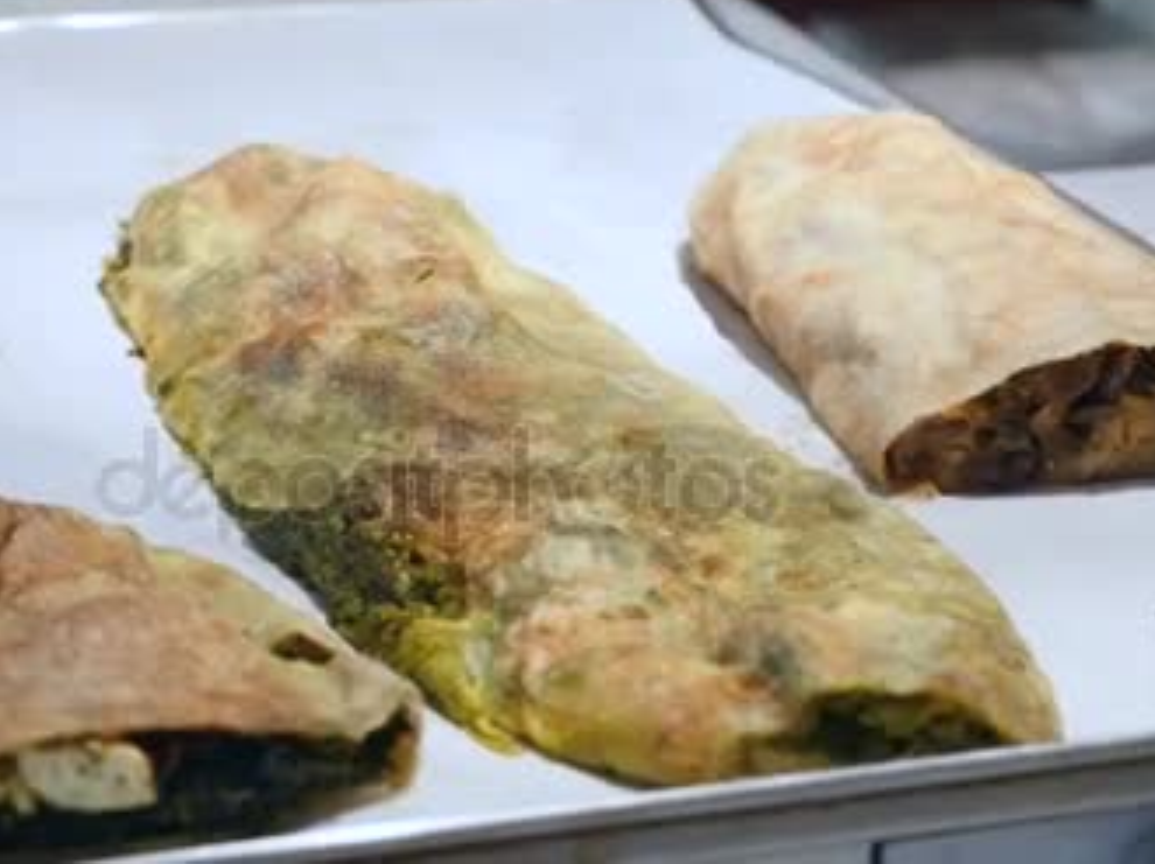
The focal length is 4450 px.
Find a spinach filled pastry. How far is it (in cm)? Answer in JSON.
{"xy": [544, 498], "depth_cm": 122.5}
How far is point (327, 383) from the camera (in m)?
1.31
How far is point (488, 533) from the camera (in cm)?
121.1
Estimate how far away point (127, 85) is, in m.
1.64
